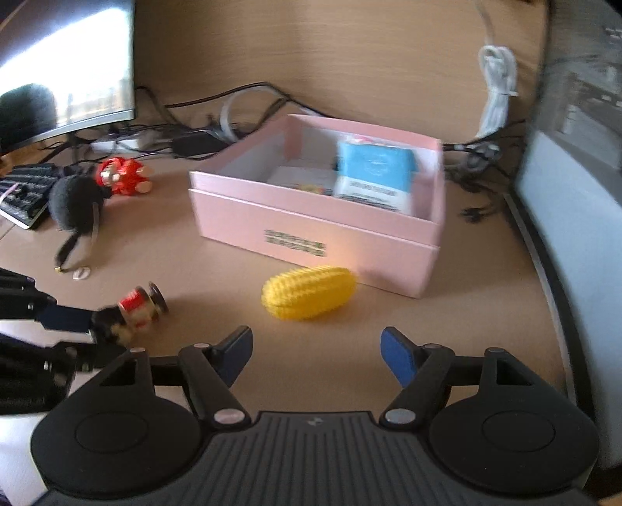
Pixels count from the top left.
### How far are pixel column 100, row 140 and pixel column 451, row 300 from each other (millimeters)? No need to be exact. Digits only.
688

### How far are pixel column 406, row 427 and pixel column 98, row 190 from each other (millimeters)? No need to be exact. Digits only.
361

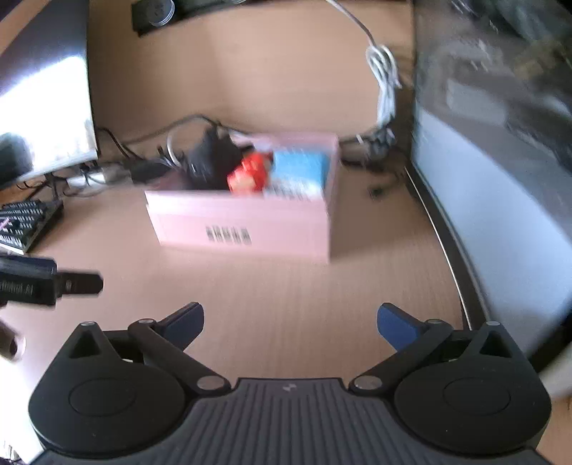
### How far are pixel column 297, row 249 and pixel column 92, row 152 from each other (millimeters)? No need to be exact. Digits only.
414

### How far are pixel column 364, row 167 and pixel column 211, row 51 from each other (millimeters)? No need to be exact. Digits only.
342

